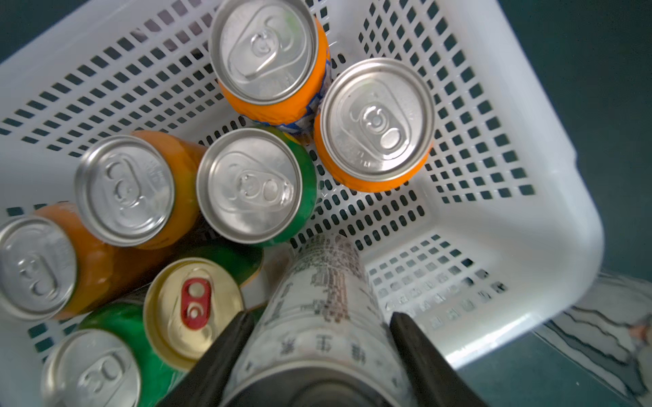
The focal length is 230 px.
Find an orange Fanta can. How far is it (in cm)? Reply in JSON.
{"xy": [268, 43], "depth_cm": 11.1}
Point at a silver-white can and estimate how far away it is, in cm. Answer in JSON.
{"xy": [320, 351], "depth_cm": 5.8}
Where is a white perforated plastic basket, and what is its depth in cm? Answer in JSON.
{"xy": [478, 243], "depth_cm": 16.7}
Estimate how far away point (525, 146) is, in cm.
12.2
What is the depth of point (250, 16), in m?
0.110
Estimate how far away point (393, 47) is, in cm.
17.6
